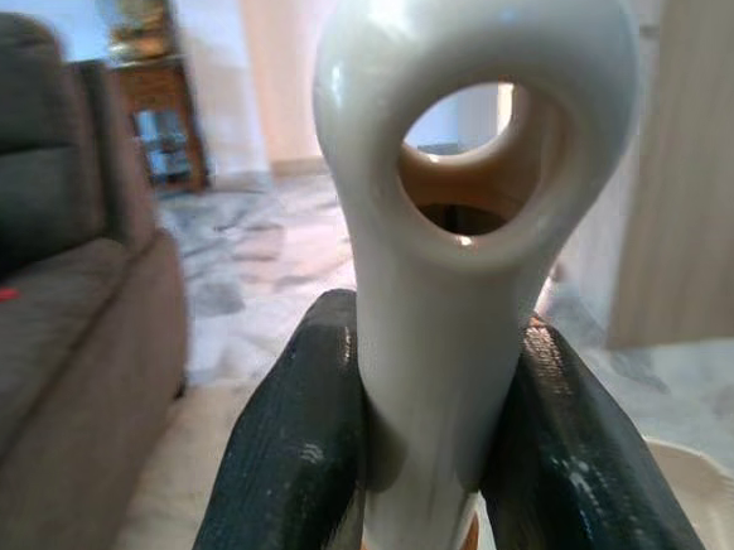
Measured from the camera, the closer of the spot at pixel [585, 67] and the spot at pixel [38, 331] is the spot at pixel [585, 67].
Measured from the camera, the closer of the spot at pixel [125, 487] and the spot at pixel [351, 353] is the spot at pixel [351, 353].
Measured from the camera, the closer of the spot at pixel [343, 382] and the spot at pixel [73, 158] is the spot at pixel [343, 382].
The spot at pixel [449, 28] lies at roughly 64 mm from the camera.
